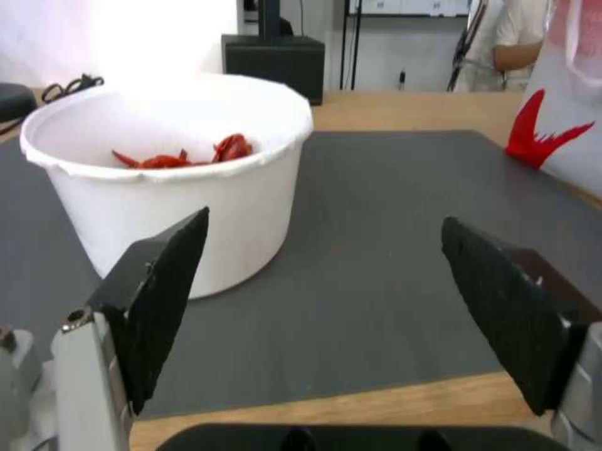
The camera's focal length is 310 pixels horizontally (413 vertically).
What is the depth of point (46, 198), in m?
0.34
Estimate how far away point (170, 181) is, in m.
0.20
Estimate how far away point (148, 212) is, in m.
0.21
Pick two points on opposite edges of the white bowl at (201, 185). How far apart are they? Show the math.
Real size ≈ 17.5 cm
Edges: (61, 200), (296, 176)
Apparent size = sqrt((296 - 61)^2 + (200 - 176)^2) = 236 px
